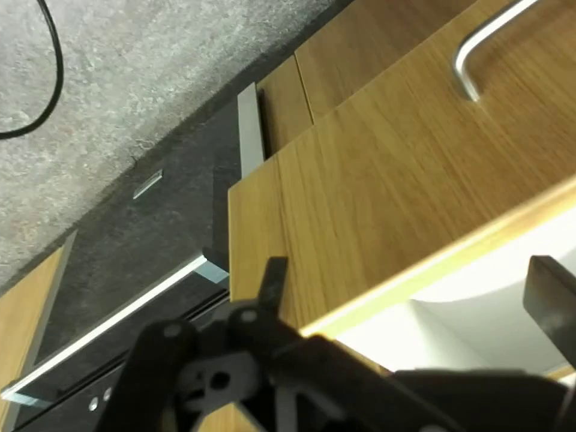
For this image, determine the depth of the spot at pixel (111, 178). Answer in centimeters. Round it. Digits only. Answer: 112
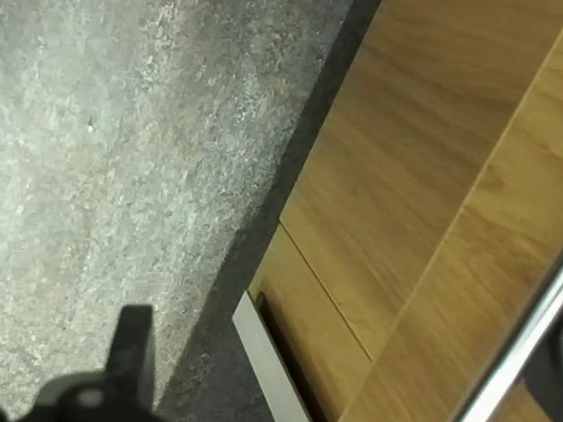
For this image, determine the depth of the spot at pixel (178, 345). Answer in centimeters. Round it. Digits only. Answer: 104
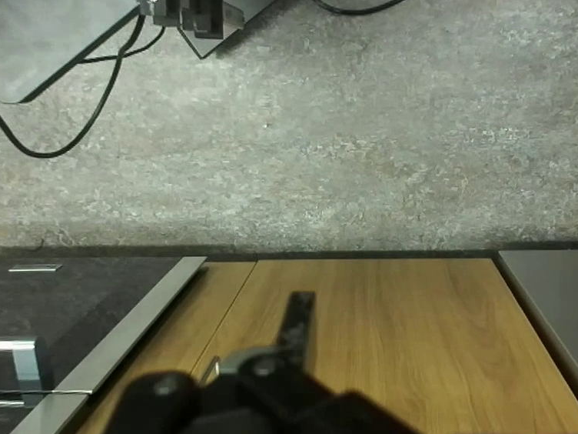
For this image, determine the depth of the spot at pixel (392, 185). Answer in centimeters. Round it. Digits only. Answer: 114
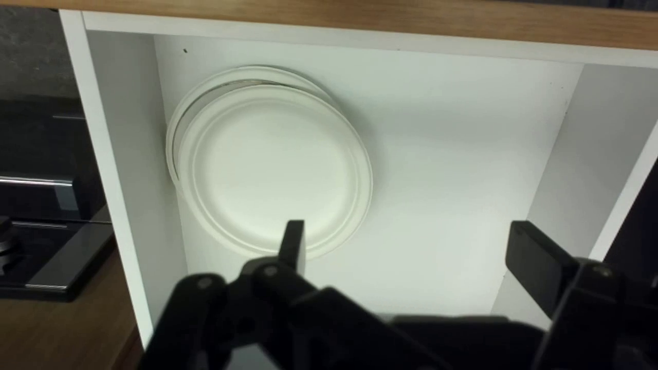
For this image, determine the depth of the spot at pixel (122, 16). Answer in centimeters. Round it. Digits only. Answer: 22
